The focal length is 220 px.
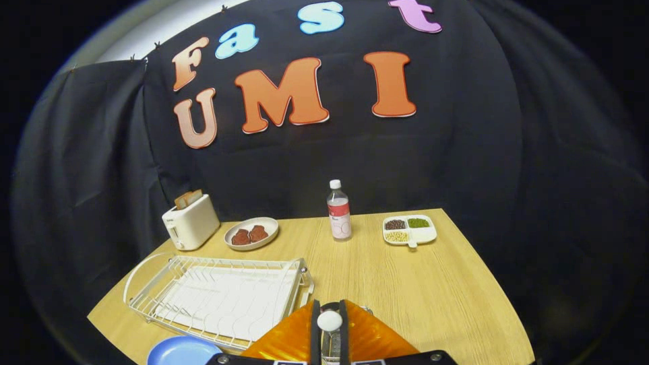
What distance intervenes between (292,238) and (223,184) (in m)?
0.467

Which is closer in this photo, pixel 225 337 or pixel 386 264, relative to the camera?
pixel 225 337

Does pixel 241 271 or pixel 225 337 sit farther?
pixel 241 271

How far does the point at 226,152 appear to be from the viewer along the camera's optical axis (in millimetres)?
848

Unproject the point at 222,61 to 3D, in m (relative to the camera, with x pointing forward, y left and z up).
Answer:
(0.722, 0.424, 0.606)

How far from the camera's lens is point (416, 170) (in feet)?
2.356

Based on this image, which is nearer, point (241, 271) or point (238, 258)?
point (241, 271)

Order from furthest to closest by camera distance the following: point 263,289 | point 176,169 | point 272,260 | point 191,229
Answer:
point 176,169
point 191,229
point 272,260
point 263,289

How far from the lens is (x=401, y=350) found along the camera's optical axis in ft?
0.214

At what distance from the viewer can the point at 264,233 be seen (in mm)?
674

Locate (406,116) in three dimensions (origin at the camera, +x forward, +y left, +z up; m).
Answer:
(0.672, -0.265, 0.258)

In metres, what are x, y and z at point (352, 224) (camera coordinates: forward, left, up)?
(0.673, -0.086, -0.149)

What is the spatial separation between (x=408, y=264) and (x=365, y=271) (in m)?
0.102

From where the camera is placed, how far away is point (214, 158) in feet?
2.848

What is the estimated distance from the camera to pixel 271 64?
698 mm

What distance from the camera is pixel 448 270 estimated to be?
15.52 inches

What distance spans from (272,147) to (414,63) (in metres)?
0.619

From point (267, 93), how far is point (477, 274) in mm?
891

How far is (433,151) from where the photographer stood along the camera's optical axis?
686 millimetres

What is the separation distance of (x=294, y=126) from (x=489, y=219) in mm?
818

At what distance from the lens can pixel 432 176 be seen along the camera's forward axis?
0.711 metres

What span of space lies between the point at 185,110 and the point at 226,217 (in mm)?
623

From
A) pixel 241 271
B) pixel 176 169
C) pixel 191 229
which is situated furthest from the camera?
pixel 176 169
